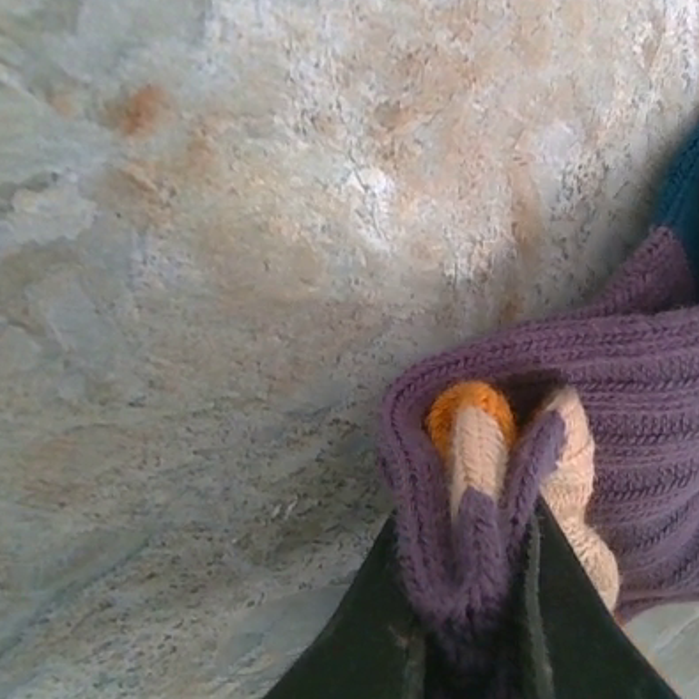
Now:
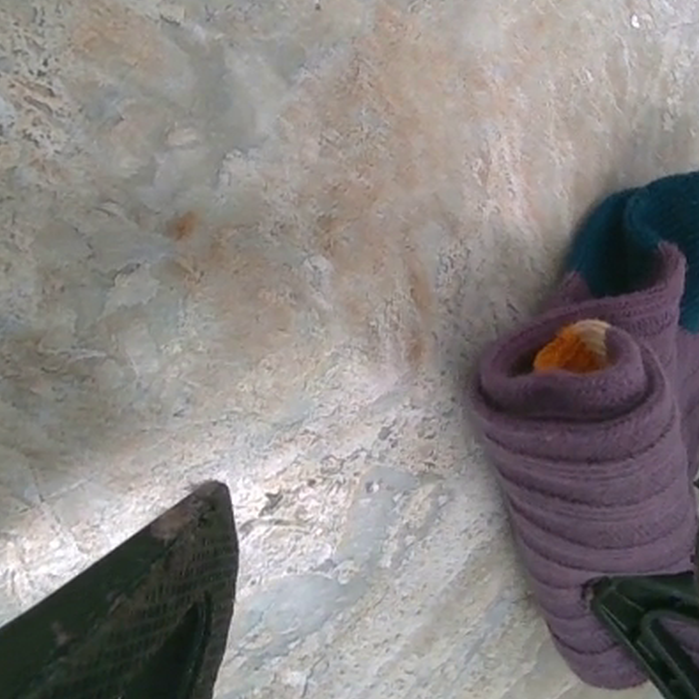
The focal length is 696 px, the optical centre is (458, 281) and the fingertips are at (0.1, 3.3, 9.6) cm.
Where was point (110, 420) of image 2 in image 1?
[22, 414]
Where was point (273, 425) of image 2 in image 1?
[287, 414]
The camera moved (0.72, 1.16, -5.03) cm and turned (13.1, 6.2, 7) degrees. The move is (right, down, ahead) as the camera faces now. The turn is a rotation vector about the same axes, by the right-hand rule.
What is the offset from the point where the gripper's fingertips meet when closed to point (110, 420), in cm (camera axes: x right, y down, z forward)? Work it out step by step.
Match in image 1: (22, 414)
Lens distortion: small
Without the rotation = (22, 414) rotated by (-13.1, -6.2, -7) degrees = (-103, 678)
Disparity in y = 678 − 420 = 258 px
Pixels from centre = 678 − 281 = 397 px
Depth = (focal length × move down − pixels from centre × move ahead) ÷ disparity = (696 × 1.16 − 397 × (-5.03)) ÷ 258 = (807.36 − (-1996.91)) ÷ 258 = 2804.27 ÷ 258 = 10.9 cm
Right of the camera = (x − centre x) × depth ÷ focal length = (110 − 458) × 10.9 ÷ 696 = -5.5 cm
Down from the camera = (y − centre y) × depth ÷ focal length = (420 − 281) × 10.9 ÷ 696 = 2.2 cm
From the fingertips = (right, down, depth) − fingertips = (-5.5, 2.2, 10.9) − (0.1, 3.3, 9.6) = (-5.6, -1.1, 1.3) cm
If I closed now, would that point be between the fingertips? no
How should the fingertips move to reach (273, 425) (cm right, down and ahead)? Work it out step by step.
Match in image 1: (287, 414)
Lens distortion: small
Without the rotation = (287, 414) rotated by (-13.1, -6.2, -7) degrees = (217, 625)
Disparity in y = 625 − 425 = 200 px
Pixels from centre = 625 − 281 = 344 px
Depth = (focal length × move down − pixels from centre × move ahead) ÷ disparity = (696 × 1.16 − 344 × (-5.03)) ÷ 200 = (807.36 − (-1730.32)) ÷ 200 = 2537.68 ÷ 200 = 12.7 cm
Right of the camera = (x − centre x) × depth ÷ focal length = (273 − 458) × 12.7 ÷ 696 = -3.4 cm
Down from the camera = (y − centre y) × depth ÷ focal length = (425 − 281) × 12.7 ÷ 696 = 2.6 cm
From the fingertips = (right, down, depth) − fingertips = (-3.4, 2.6, 12.7) − (0.1, 3.3, 9.6) = (-3.5, -0.7, 3.1) cm
If I closed now, would that point be between the fingertips? no
